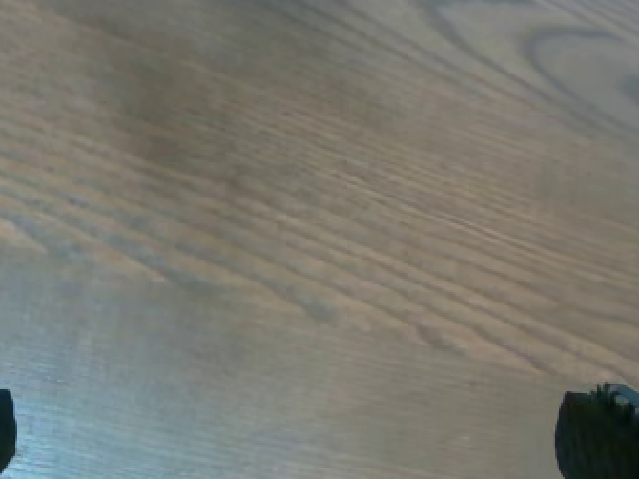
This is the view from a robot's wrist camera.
**How far does the spot at (x=88, y=142) lie from the point of view of this shot?**
approx. 36.6 cm

**Checking: how far is the spot at (x=416, y=220) from the spot at (x=504, y=104)?**
approx. 12.3 cm

**Camera-to-spot at (x=130, y=37) range?**
approx. 38.2 cm

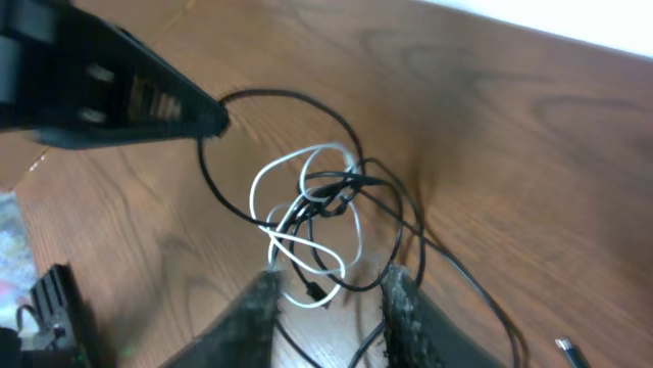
**How far does the spot at (x=210, y=199) lie from the point of view of this shot?**
approx. 52.6 cm

**Checking: how far is the spot at (x=160, y=291) from the spot at (x=332, y=89)?**
approx. 40.2 cm

**Camera-to-spot at (x=160, y=291) range?**
approx. 48.7 cm

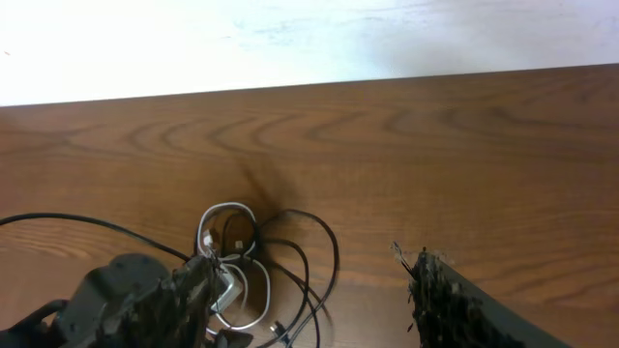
**How far does the spot at (x=210, y=148) lie from the point of view of this shot?**
approx. 61.2 cm

**Checking: how far is the spot at (x=18, y=165) from the spot at (x=117, y=92)?**
approx. 32.1 cm

**Camera-to-spot at (x=117, y=92) range?**
approx. 68.7 cm

